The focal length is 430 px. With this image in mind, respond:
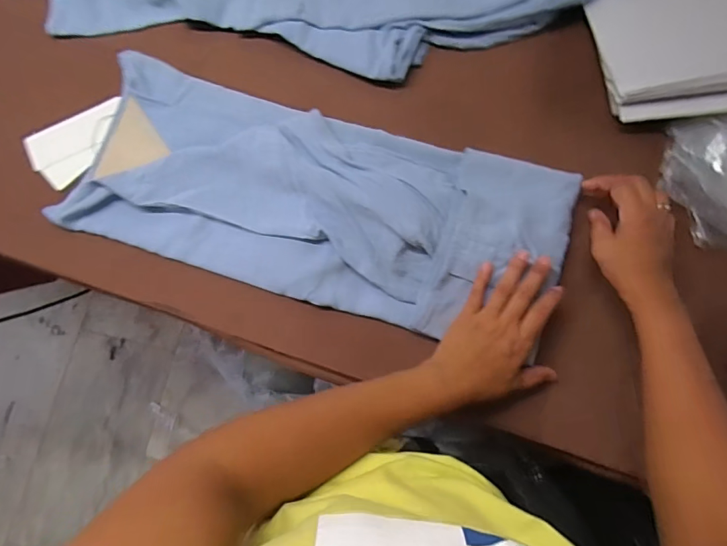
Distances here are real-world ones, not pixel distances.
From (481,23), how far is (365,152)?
21.3 cm

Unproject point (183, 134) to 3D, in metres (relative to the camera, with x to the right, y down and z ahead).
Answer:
(-0.203, -0.156, 0.488)

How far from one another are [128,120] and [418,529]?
517 millimetres

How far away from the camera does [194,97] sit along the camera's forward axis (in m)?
0.499

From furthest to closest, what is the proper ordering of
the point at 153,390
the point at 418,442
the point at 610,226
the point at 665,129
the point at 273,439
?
the point at 153,390 > the point at 418,442 > the point at 665,129 > the point at 610,226 > the point at 273,439

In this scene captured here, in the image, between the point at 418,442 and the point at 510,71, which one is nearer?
the point at 510,71

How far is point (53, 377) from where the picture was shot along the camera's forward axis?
135.2 cm

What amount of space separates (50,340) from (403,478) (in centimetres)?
147.4

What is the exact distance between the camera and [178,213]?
1.593 feet

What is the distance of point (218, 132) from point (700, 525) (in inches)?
21.33

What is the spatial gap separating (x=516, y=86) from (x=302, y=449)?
18.16 inches

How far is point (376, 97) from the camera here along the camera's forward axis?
509 mm

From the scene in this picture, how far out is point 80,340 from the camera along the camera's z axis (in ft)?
4.463

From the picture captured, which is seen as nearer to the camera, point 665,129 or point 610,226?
point 610,226

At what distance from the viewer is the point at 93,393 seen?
1323mm

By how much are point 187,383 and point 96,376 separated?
0.279 m

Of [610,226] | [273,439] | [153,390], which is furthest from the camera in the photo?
[153,390]

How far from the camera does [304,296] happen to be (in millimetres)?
459

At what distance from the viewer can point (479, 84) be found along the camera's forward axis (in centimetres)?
51.6

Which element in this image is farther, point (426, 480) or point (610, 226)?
point (610, 226)

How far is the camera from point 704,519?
0.297 m

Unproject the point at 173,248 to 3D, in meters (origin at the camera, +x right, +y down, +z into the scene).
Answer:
(-0.208, -0.027, 0.476)

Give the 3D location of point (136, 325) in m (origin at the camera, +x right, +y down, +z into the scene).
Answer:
(-0.712, 0.163, 1.361)
